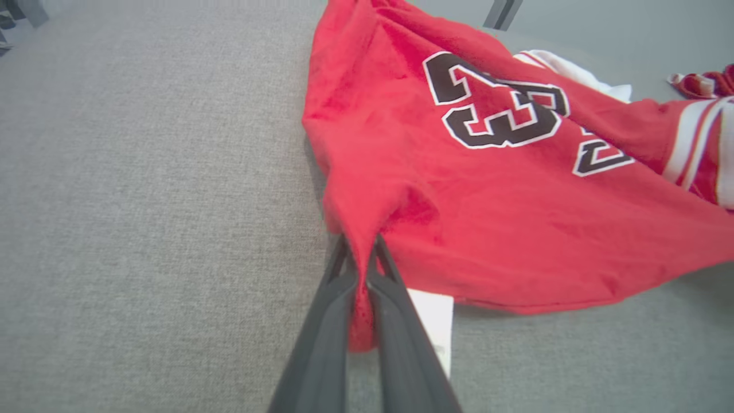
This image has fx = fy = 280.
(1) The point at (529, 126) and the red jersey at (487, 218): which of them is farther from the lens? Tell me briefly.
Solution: That's the point at (529, 126).
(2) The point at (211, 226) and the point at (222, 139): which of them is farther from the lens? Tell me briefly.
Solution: That's the point at (222, 139).
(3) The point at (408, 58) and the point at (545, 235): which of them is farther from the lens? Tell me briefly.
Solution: That's the point at (408, 58).
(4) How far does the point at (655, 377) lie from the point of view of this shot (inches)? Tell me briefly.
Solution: 5.9 in, roughly.
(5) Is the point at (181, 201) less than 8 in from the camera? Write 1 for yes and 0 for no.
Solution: 1
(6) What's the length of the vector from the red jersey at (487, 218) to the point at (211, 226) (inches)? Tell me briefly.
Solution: About 6.1 in.
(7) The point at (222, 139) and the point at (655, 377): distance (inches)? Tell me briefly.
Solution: My estimate is 11.5 in.
